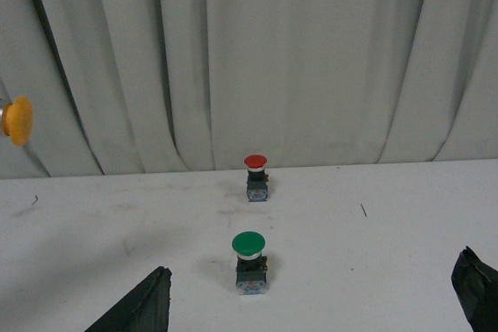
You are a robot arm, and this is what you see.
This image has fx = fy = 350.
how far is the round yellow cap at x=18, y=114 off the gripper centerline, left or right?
Close to 21.0 cm to the left.
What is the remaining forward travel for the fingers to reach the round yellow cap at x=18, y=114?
About 19.2 cm, forward only.
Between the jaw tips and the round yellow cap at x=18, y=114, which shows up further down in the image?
In the image, the jaw tips appear further down.
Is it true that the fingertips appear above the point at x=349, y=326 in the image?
Yes.
